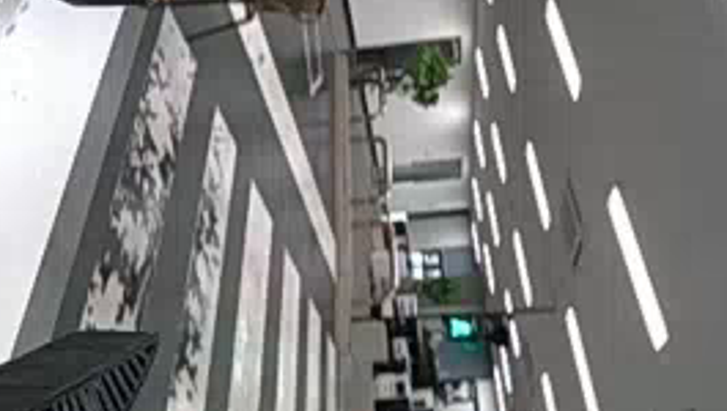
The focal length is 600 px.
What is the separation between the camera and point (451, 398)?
8390 millimetres

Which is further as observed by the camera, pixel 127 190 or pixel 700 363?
pixel 700 363

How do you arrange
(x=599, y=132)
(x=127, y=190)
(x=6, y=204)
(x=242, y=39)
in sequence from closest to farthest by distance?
(x=6, y=204)
(x=127, y=190)
(x=242, y=39)
(x=599, y=132)

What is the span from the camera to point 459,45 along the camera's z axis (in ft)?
27.631

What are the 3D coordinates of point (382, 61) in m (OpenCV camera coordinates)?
(0.271, -2.051, 8.343)

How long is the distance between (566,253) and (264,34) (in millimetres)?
3424

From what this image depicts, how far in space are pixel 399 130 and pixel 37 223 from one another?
8.015 meters

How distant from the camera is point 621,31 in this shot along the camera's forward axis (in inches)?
159.68

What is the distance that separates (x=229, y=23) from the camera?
361.2cm

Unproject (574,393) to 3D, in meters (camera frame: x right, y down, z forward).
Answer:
(2.013, 1.786, 5.768)

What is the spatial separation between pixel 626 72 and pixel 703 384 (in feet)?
6.789

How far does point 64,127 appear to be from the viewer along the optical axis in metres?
0.627

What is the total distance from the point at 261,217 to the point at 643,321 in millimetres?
2820

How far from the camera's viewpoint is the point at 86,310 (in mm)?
1981

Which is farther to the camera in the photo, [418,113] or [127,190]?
[418,113]

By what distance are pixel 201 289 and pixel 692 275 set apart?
9.252ft

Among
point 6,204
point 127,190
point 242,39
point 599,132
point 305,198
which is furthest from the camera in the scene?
point 305,198

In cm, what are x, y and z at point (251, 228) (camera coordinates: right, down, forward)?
(-73.8, 14.8, 394.5)

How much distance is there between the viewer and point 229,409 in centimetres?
323.7

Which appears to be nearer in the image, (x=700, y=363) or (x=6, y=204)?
(x=6, y=204)

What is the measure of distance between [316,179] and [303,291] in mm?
1413

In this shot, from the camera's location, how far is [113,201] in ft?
7.279

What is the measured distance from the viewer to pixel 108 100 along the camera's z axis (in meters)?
2.233
